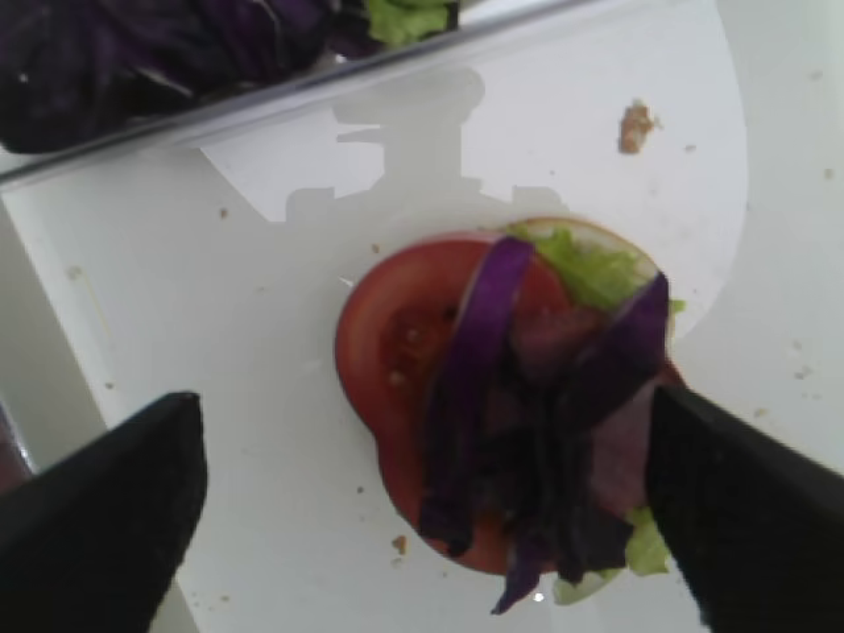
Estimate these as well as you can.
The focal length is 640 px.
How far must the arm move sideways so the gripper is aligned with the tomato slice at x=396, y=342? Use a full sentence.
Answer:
The lateral shift required before the jaws line up with the tomato slice at x=396, y=342 is 0.7 centimeters left.
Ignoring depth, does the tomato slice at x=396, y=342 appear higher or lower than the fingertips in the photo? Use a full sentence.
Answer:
The tomato slice at x=396, y=342 is higher in the photo.
